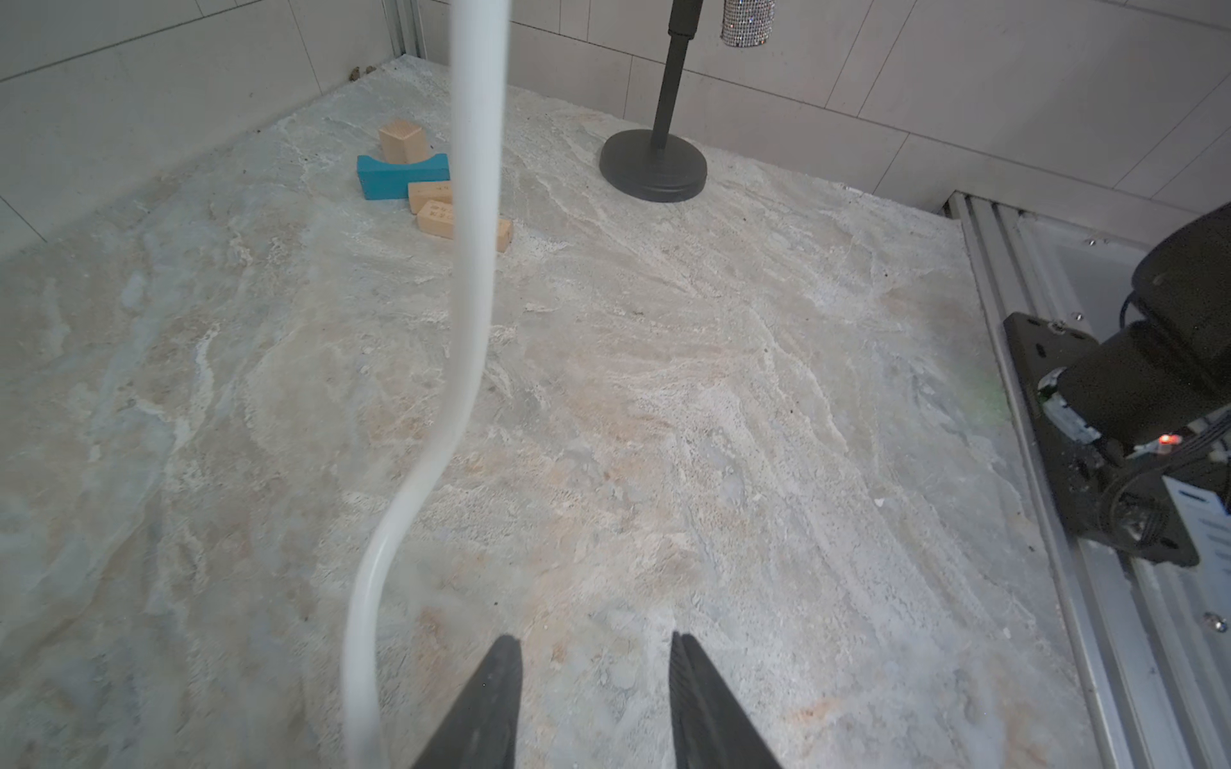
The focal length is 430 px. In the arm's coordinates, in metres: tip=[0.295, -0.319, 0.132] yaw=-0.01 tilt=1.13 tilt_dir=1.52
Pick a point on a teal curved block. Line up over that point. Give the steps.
Teal curved block: pixel (382, 177)
Going straight down, the gripper lands at: (573, 704)
Error right in the picture: about -0.175 m
Error up in the picture: about 0.347 m
Picture right, in the arm's axes = (cos(yaw), sin(yaw)) = (cos(-0.01), sin(-0.01)) = (1.000, -0.010)
Picture up, in the arm's axes = (-sin(yaw), cos(yaw)) = (0.010, 1.000)
Move = error right * picture right + error up * picture up = -0.175 * (1.000, -0.010) + 0.347 * (0.010, 1.000) = (-0.172, 0.349) m
Goal = tip + move = (0.295, -0.319) + (-0.172, 0.349) = (0.123, 0.030) m
Distance to move = sqrt((-0.172)^2 + 0.349^2) = 0.389 m
Lined up to begin with (within 0.02 m)? 0.389 >= 0.02, so no
